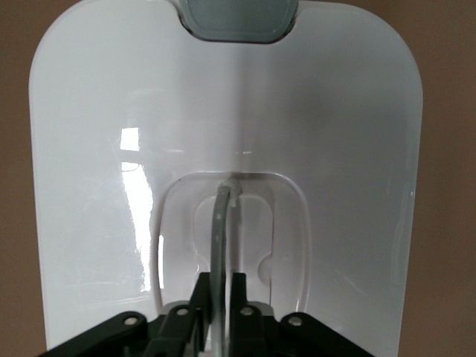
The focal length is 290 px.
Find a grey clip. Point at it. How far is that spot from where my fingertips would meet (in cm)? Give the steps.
Where the fingertips would meet: pixel (222, 290), depth ≈ 16.4 cm
Grey clip: pixel (238, 18), depth ≈ 17.5 cm
Ahead = object depth - fingertip depth = 17.5 - 16.4 = 1.1 cm
Right of the fingertips ≈ 0.9 cm
Down from the fingertips ≈ -16.1 cm
Distance = √(ahead² + right² + down²) = √(1.1² + 0.9² + (-16.1)²) = 16.2 cm
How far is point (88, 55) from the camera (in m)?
0.171
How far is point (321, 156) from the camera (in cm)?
18.9
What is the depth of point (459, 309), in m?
0.369
